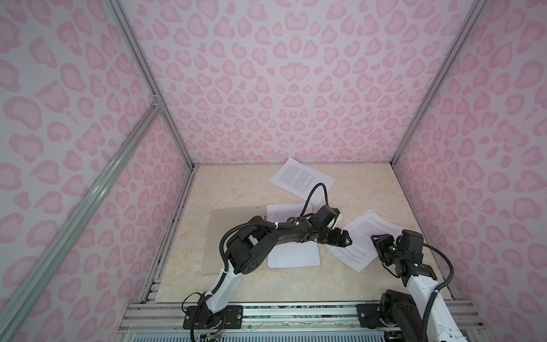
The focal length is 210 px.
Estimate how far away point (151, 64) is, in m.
0.852
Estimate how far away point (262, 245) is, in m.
0.532
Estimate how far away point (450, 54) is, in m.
0.812
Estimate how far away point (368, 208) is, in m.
1.039
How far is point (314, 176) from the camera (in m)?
1.169
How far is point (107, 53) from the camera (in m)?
0.695
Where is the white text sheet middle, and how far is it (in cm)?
(290, 177), 117.1 cm
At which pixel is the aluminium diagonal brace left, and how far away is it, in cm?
(73, 223), 55.2 cm
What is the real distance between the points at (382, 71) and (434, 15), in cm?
21.9
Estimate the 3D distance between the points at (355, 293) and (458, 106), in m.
0.821
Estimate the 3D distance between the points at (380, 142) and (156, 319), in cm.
128.0
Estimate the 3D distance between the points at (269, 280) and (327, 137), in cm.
75.2
